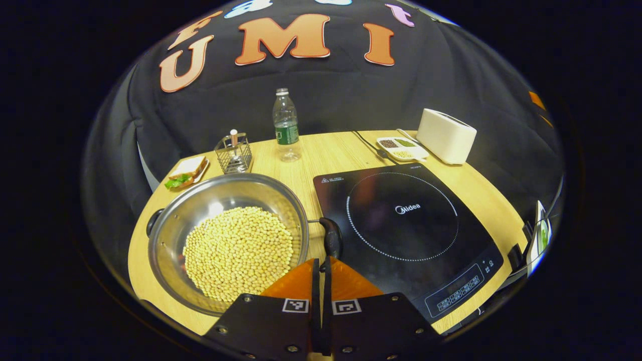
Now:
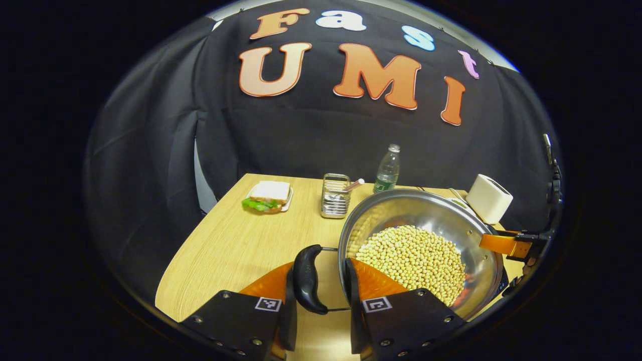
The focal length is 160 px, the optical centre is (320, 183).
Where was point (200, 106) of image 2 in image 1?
[136, 116]
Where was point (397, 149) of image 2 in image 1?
[284, 91]
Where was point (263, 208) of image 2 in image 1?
[177, 184]
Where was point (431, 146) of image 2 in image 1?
[360, 89]
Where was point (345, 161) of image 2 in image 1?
[265, 123]
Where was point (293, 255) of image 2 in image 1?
[193, 222]
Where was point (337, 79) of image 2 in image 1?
[238, 53]
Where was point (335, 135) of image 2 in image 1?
[247, 101]
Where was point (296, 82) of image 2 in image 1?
[202, 68]
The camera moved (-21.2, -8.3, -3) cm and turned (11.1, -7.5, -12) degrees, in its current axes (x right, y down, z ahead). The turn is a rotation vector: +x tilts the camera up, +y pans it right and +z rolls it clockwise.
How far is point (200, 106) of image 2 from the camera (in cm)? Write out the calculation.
In image 1: (136, 116)
Lens distortion: too large to triangulate
Depth ≈ 48.7 cm
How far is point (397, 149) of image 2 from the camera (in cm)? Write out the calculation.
In image 1: (284, 91)
Lens distortion: too large to triangulate
Depth ≈ 41.3 cm
